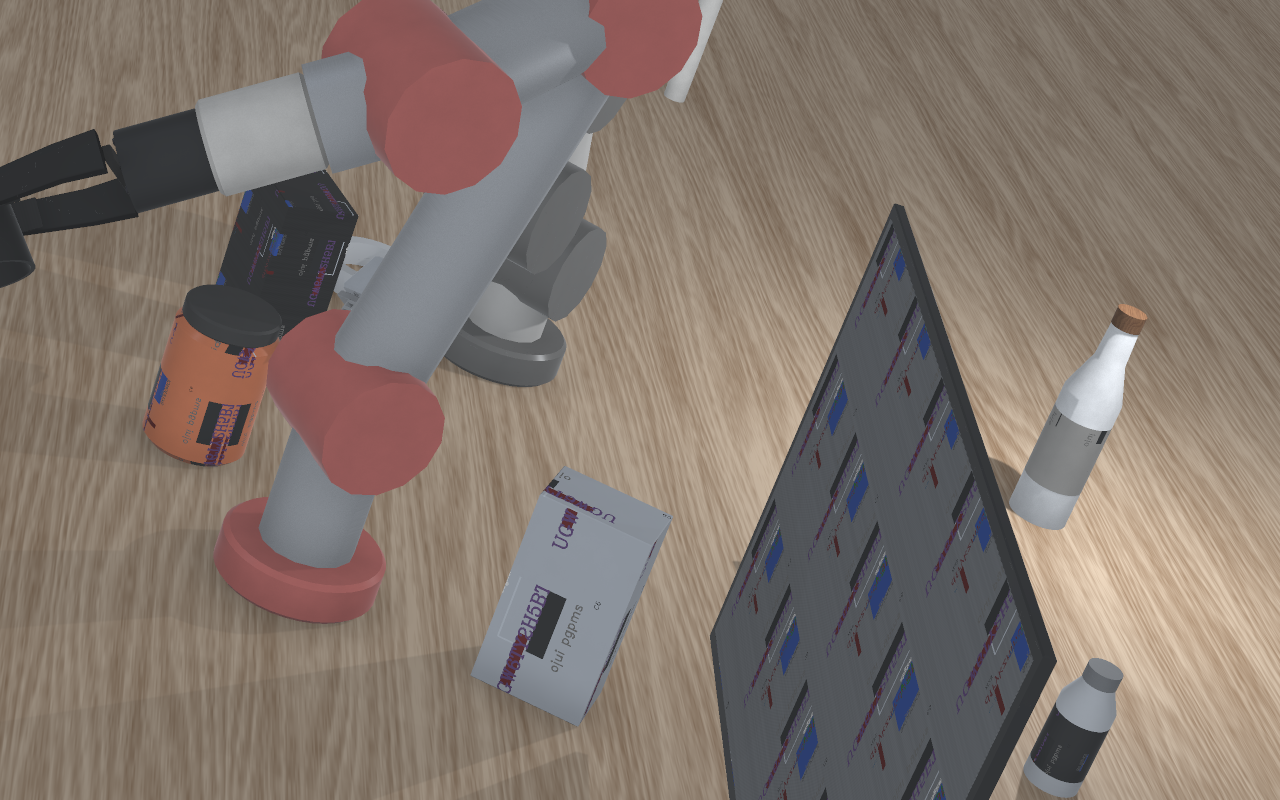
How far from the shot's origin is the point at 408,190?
2.84 m

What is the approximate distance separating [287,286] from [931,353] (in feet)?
2.52

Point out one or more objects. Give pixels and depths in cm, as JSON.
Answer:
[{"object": "jar", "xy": [212, 376], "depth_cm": 213.0}]

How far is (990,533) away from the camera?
1501 mm

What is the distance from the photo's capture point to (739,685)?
193.4cm

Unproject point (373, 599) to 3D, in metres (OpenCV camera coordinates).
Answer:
(-0.204, 0.152, 2.059)

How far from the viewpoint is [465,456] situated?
235.0 cm

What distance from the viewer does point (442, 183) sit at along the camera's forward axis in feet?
5.79

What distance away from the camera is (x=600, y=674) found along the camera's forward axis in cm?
201.1

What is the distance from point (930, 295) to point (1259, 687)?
88.6 cm

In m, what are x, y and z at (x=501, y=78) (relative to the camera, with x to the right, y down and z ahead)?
(-0.090, -0.208, 1.743)

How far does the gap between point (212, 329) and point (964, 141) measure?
1785 mm

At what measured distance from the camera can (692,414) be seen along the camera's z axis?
2593 mm

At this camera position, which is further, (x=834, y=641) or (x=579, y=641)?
(x=579, y=641)

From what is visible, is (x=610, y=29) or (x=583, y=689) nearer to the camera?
(x=610, y=29)

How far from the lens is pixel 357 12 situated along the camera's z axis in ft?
5.84

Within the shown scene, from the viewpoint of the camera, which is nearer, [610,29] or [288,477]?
[610,29]

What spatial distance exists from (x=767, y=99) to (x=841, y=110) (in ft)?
0.41
